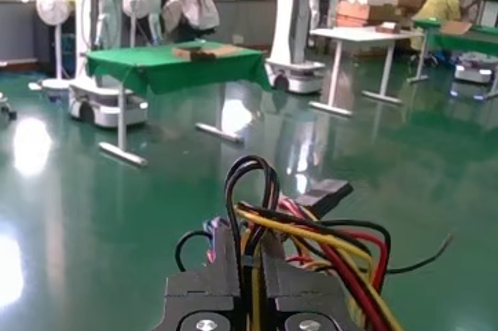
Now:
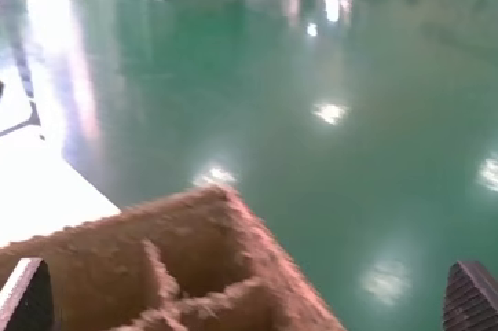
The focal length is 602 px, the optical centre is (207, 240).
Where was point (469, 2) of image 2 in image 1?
[427, 195]
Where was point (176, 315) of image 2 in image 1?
out of view
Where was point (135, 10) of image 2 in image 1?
[112, 176]
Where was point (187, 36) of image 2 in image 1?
[159, 206]
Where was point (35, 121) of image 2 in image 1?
out of view
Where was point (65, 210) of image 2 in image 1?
out of view
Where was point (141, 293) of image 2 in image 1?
out of view
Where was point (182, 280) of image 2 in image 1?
out of view
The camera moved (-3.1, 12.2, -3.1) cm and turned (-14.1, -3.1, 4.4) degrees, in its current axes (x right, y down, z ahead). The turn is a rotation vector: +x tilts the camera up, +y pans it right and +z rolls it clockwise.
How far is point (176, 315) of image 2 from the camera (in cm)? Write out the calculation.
Same point in image 1: out of view, so can't triangulate
Depth ≈ 49.3 cm
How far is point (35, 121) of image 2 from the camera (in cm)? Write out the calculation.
Same point in image 1: out of view, so can't triangulate
Depth ≈ 184.5 cm
